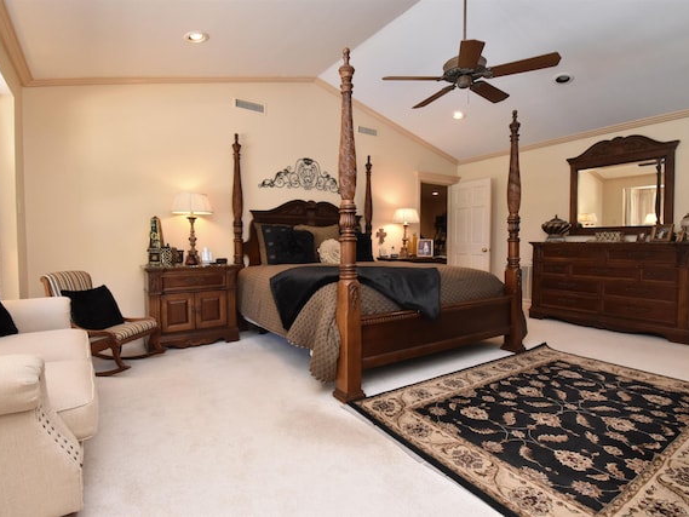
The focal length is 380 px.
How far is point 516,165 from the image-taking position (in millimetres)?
3556

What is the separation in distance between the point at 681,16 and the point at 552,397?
3233 mm

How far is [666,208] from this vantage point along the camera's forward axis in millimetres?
4460

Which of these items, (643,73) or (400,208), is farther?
(400,208)

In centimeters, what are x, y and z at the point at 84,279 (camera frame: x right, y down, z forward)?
(-231, 18, 328)

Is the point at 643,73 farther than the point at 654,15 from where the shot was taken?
Yes

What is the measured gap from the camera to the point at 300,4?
311 centimetres

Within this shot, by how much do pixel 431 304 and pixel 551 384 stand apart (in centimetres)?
103

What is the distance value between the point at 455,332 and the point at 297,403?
1.51 metres

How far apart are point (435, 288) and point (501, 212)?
151 inches

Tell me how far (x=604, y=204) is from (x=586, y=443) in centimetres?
402

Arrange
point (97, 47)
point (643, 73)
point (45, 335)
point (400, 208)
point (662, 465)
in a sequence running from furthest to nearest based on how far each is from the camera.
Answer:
point (400, 208) > point (643, 73) > point (97, 47) > point (45, 335) > point (662, 465)

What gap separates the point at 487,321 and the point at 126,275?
3.67 metres

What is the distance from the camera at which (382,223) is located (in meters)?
5.81

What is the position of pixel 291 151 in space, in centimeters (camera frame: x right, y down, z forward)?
(-70, -139, 491)

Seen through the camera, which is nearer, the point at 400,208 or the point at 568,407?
the point at 568,407

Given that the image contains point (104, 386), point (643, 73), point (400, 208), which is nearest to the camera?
point (104, 386)

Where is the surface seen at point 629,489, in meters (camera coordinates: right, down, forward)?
(1.21, 0.99, 1.64)

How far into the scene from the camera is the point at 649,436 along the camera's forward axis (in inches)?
82.0

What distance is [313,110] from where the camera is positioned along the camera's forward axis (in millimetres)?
5046

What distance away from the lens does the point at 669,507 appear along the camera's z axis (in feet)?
5.02

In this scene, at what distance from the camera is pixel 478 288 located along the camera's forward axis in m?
3.43

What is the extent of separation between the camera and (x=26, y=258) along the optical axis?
3488 millimetres
